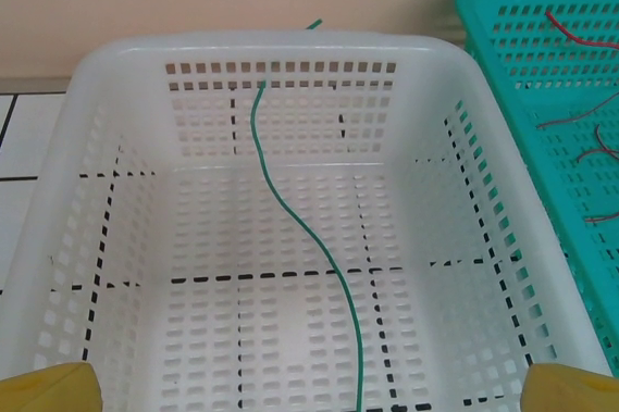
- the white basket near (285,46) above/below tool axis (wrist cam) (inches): up: 2.1
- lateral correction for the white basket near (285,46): left
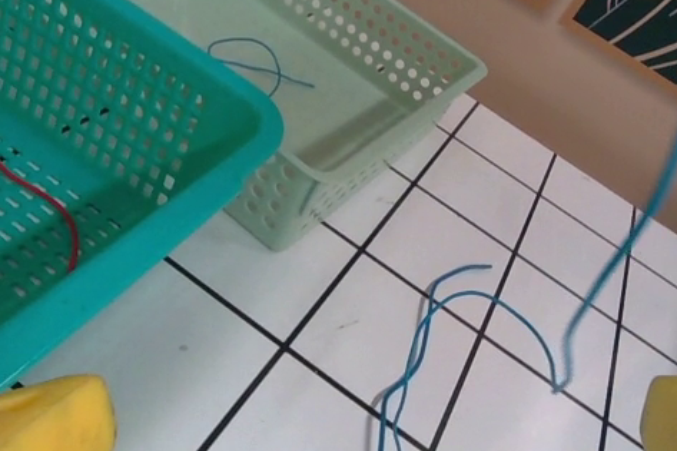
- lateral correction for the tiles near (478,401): right
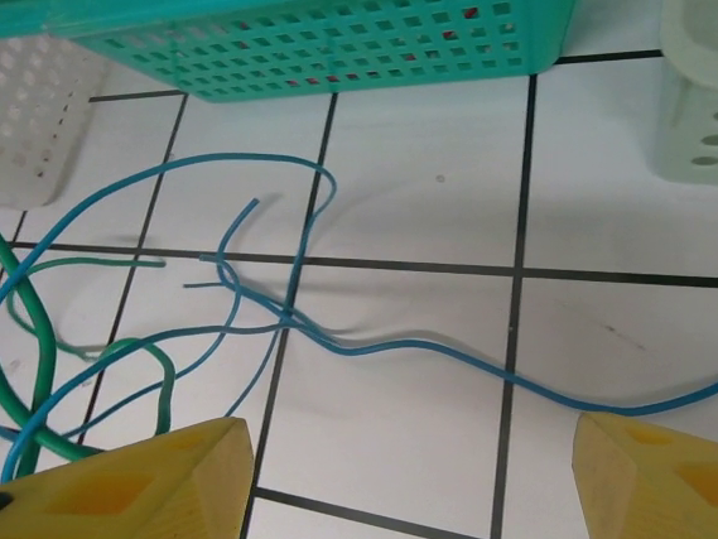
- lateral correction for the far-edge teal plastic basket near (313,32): left
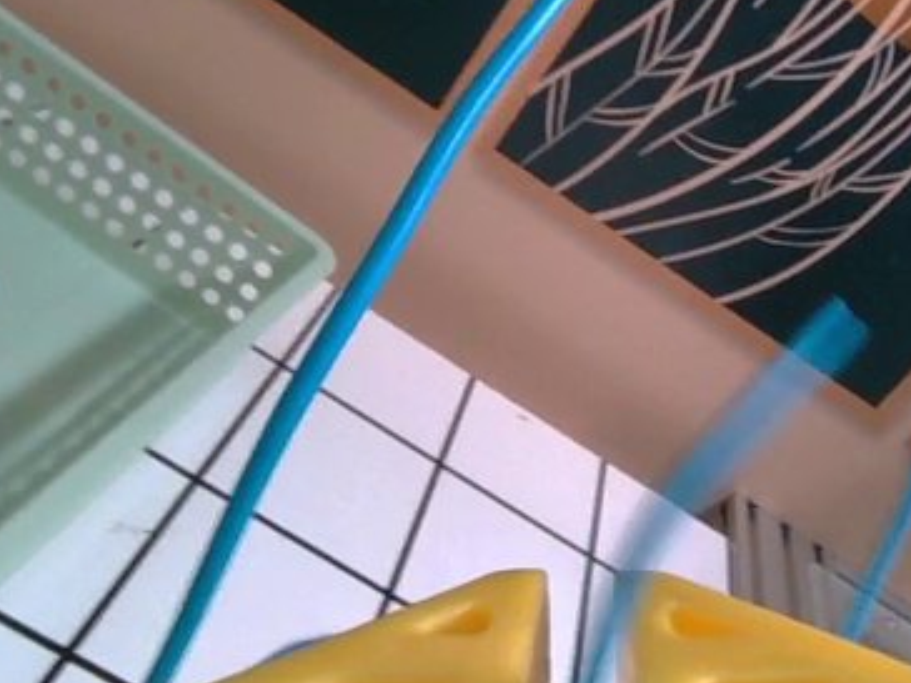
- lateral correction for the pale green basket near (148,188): left
